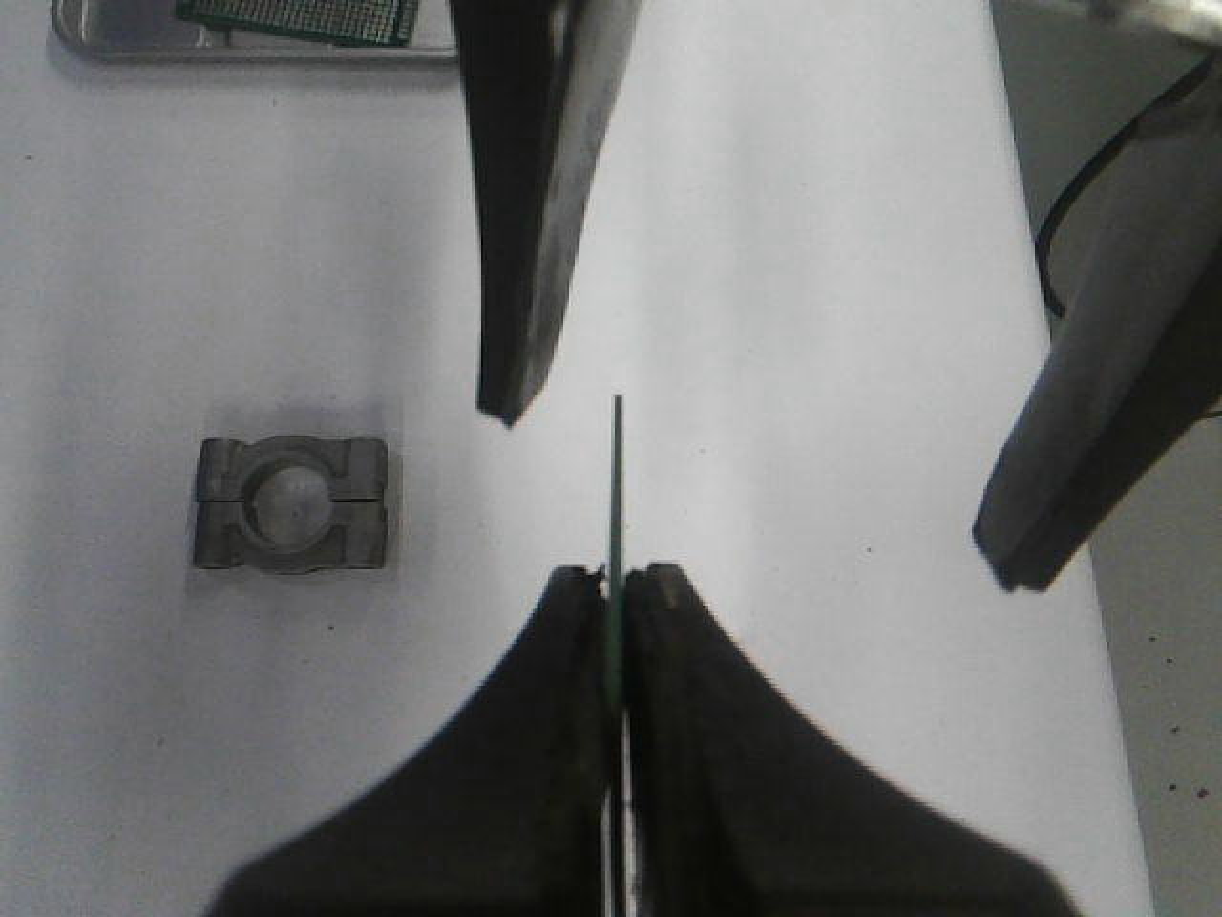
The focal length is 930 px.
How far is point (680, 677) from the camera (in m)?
0.092
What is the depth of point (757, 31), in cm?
33.7
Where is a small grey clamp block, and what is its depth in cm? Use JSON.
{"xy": [350, 539], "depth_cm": 27.0}
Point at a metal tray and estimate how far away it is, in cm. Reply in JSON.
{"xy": [104, 29], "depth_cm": 32.0}
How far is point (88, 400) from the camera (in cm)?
28.9
